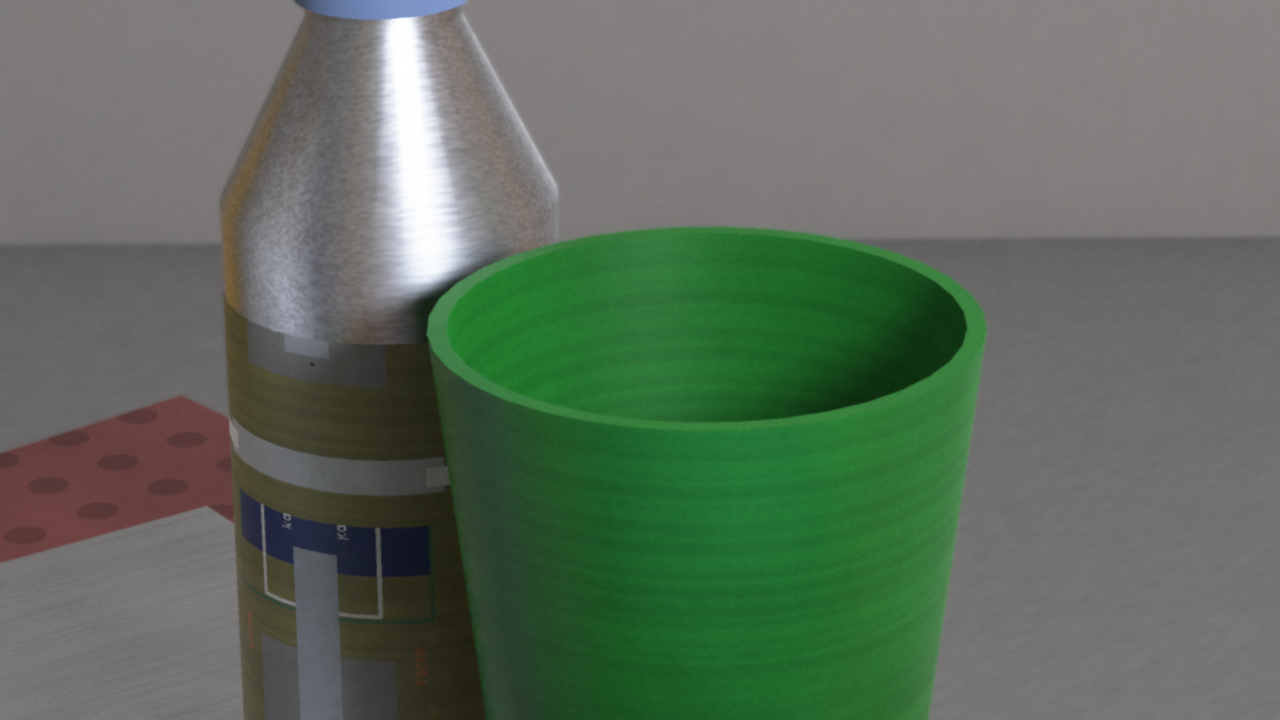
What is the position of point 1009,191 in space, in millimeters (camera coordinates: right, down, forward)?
(266, -121, 3017)

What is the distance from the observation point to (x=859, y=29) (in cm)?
297.2

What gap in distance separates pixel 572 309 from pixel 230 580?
169 millimetres

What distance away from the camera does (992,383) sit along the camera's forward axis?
2.773m

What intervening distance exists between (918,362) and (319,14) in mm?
113

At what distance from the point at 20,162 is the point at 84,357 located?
24.1cm

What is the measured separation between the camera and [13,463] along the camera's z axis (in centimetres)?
88.1

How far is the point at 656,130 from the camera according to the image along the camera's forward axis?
3.001 metres

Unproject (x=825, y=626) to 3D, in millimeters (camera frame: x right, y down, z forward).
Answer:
(28, 40, 627)

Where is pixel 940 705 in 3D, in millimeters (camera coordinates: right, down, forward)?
(167, 192, 2334)

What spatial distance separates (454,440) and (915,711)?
0.084 m

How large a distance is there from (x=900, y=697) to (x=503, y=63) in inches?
92.73

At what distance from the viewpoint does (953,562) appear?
251.0 centimetres

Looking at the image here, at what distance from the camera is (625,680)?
630mm

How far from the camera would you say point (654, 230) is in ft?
2.248

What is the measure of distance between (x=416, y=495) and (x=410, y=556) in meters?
0.011

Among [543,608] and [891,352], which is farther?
[891,352]

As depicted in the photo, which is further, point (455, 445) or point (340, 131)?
point (340, 131)

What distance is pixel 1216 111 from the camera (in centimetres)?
299.4

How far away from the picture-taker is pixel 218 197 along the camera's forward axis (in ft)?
9.912

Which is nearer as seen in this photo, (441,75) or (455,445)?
(455,445)
